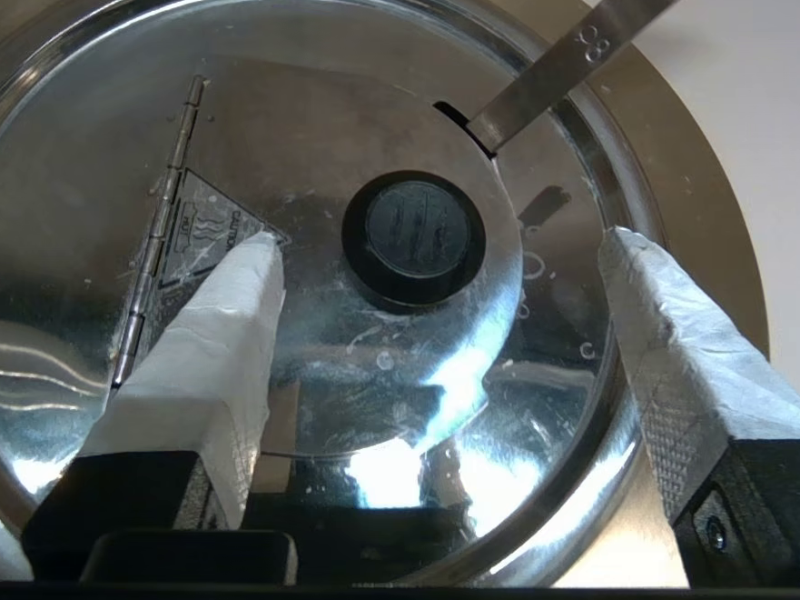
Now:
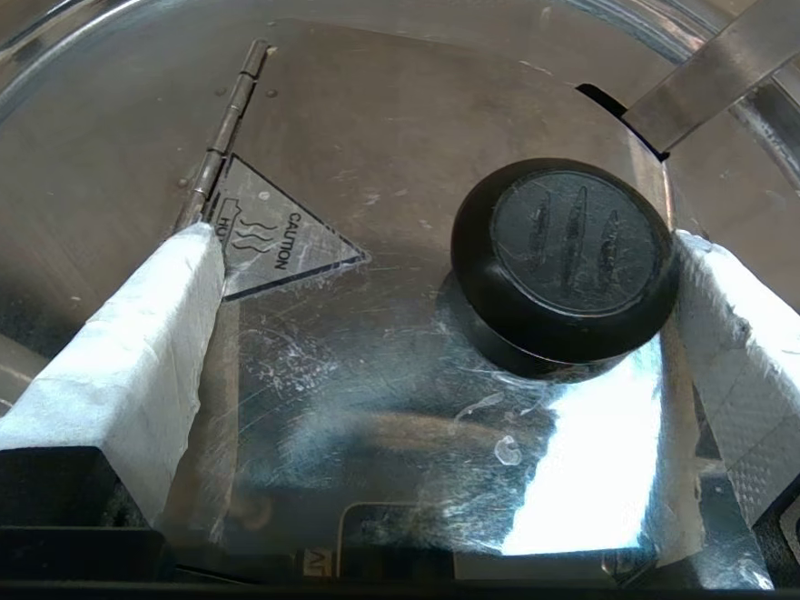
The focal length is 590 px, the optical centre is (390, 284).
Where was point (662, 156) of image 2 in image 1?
[491, 155]
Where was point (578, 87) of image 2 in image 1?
[435, 104]
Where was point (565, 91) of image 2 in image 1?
[425, 108]
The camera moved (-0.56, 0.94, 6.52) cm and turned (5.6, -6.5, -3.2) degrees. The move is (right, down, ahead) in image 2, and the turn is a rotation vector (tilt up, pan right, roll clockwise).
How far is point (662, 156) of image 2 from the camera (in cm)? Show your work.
In image 1: (491, 155)
Lens distortion: small
Without the rotation = (491, 155) rotated by (-5.6, 6.5, 3.2) degrees = (565, 219)
Disparity in x = 565 - 662 = -97 px
Pixels from centre = 565 - 390 = 175 px
Depth = (focal length * move right - pixels from centre * move ahead) / disparity = (590 * (-0.56) - 175 * 6.52) / (-97) = (-330.4 - 1141) / (-97) = -1471.4 / (-97) = 15.2 cm
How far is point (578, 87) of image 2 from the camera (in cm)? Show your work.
In image 1: (435, 104)
Lens distortion: small
Without the rotation = (435, 104) rotated by (-5.6, 6.5, 3.2) degrees = (510, 168)
Disparity in y = 168 - 87 = 81 px
Pixels from centre = 168 - 284 = -116 px
Depth = (focal length * move down - pixels from centre * move ahead) / disparity = (590 * 0.94 - (-116) * 6.52) / 81 = (554.6 - (-756.32)) / 81 = 1310.92 / 81 = 16.2 cm
